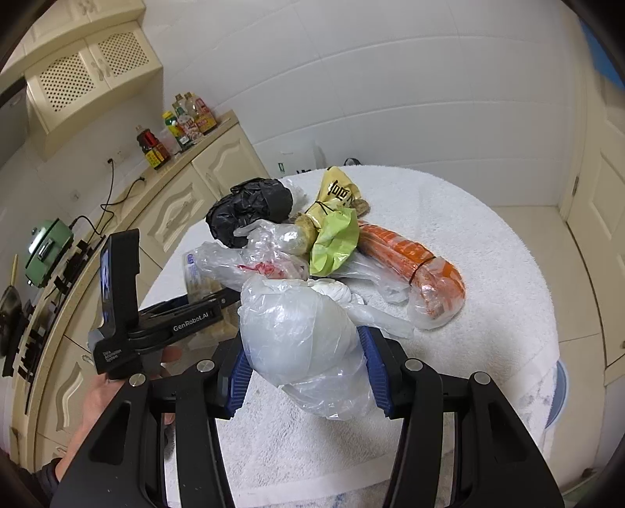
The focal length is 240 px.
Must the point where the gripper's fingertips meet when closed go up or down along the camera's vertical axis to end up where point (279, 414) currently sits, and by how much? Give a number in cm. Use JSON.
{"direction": "down", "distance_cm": 8.5}

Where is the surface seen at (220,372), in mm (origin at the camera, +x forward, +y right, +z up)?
(74, -30, -41)

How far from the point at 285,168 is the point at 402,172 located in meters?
1.042

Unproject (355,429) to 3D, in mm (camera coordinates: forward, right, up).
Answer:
(129, 34, -117)

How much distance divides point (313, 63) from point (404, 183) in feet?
2.847

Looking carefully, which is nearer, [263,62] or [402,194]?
[402,194]

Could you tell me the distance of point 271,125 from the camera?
3.489 ft

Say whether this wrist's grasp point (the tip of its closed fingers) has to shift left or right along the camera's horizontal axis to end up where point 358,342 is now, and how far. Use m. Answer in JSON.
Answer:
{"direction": "right", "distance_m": 0.023}

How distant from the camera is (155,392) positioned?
0.062m

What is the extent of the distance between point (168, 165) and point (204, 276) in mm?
985

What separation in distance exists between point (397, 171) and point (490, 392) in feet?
1.032

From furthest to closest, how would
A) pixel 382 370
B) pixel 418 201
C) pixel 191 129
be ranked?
pixel 191 129
pixel 418 201
pixel 382 370

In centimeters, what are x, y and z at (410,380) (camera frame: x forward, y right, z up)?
(6.8, 3.6, -4.2)

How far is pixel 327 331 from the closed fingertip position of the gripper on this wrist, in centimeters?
3.5

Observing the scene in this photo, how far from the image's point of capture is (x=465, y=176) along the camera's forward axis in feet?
3.069

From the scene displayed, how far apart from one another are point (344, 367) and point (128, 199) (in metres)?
1.215

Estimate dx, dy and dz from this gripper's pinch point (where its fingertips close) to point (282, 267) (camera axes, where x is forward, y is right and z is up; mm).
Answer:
(72, -21, 27)

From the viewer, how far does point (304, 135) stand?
3.486ft

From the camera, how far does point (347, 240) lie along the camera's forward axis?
191mm

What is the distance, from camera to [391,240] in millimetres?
188

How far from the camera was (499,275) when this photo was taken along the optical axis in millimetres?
155

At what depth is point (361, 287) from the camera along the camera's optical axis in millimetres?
208

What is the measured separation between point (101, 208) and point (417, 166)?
162.8 centimetres

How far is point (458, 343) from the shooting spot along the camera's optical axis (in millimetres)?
139

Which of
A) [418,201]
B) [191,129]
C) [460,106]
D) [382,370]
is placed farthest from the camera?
[191,129]

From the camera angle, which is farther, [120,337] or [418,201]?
[418,201]

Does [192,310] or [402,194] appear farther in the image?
[402,194]
